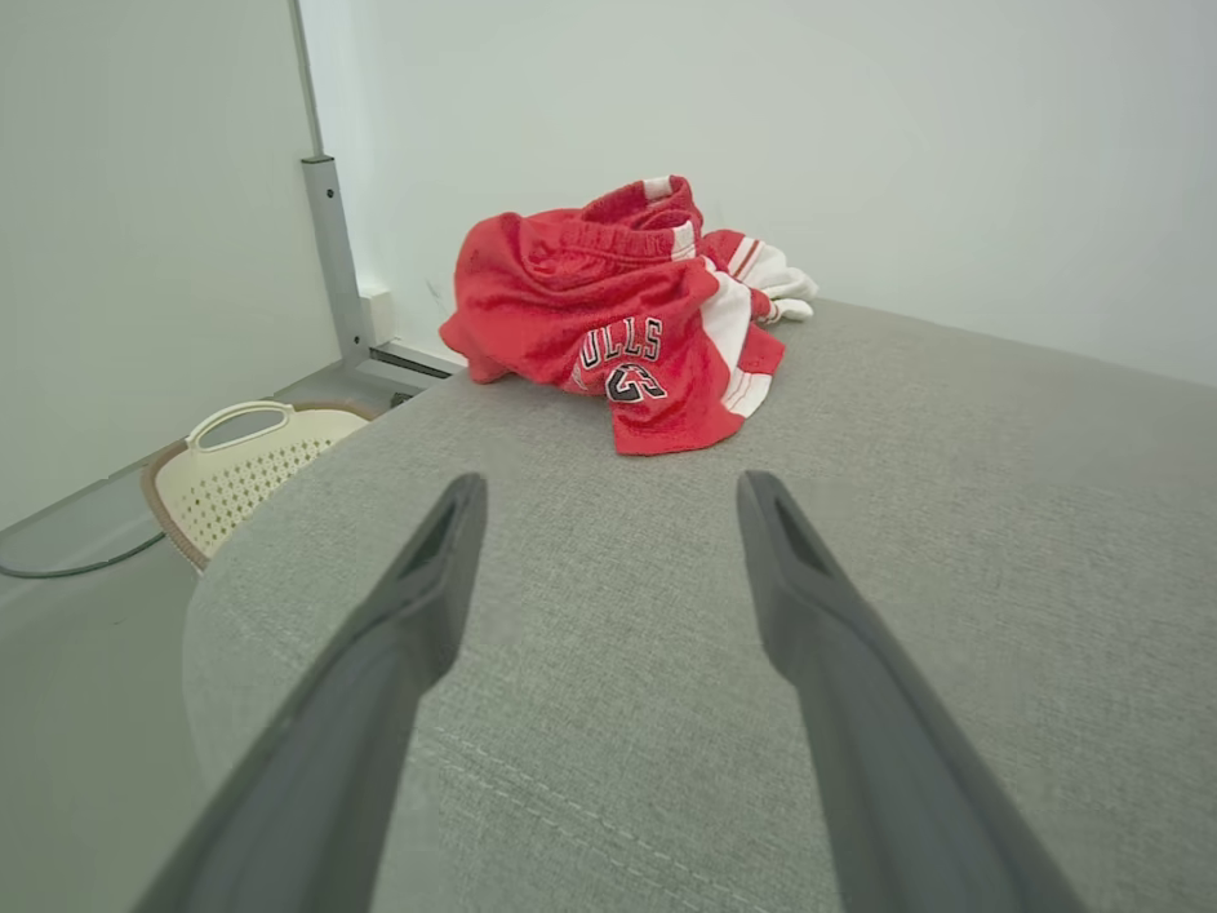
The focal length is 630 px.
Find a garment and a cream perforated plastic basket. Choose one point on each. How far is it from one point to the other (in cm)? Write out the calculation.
Garment: pixel (612, 301), depth: about 35.9 cm
Cream perforated plastic basket: pixel (211, 482), depth: about 75.5 cm
Offset in the image plane: about 49.8 cm
Depth offset = 75.5 - 35.9 = 39.6 cm
Total distance = sqrt(offset in the image plane^2 + depth offset^2) = sqrt(49.8^2 + 39.6^2) = 63.6 cm
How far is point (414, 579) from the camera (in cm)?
8.4
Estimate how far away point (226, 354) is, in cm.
88.3
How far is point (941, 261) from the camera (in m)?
0.654
